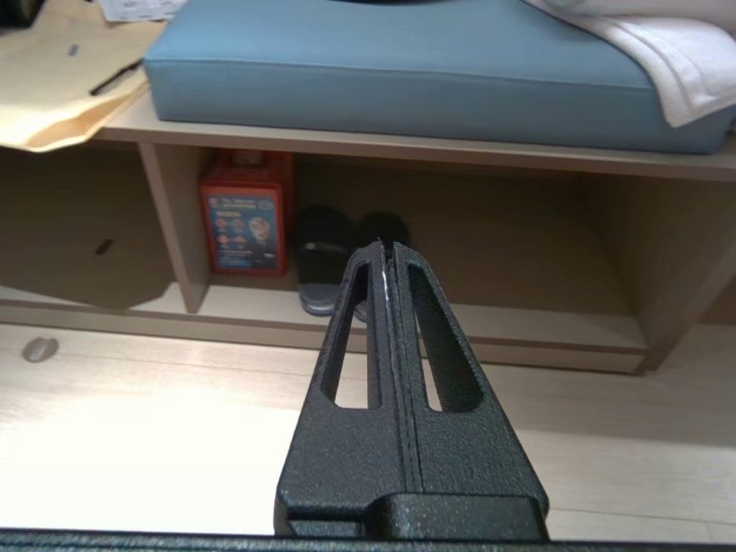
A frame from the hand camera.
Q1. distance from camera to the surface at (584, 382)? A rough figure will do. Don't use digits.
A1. ninety centimetres

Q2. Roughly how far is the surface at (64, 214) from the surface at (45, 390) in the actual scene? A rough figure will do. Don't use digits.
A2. thirty-nine centimetres

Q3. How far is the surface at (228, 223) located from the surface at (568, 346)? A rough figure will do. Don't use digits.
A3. sixty-two centimetres

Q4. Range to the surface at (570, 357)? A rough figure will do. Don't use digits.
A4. eighty-nine centimetres

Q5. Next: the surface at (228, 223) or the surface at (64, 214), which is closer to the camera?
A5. the surface at (228, 223)

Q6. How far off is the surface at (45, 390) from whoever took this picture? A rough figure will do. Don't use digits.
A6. eighty-one centimetres

